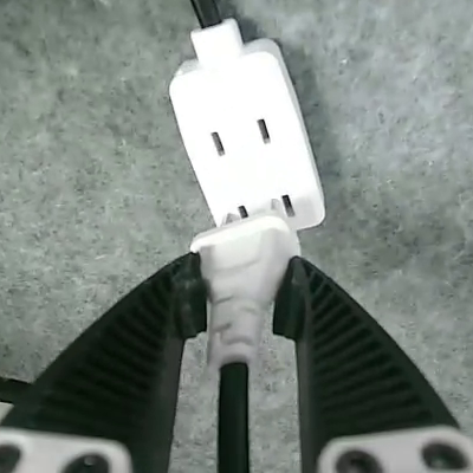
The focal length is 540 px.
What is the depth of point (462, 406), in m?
0.207
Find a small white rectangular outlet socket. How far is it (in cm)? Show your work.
Pixel: (233, 95)
Edge pixels: (185, 147), (300, 114)
Size in pixels = sqrt((300 - 185)**2 + (147 - 114)**2) = 120 px
True size ~ 3.1 cm
Depth = focal length * true size / size in pixels = 540 * 3.1 / 120 = 13.9 cm
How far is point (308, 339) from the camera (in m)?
0.104
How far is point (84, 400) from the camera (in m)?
0.084
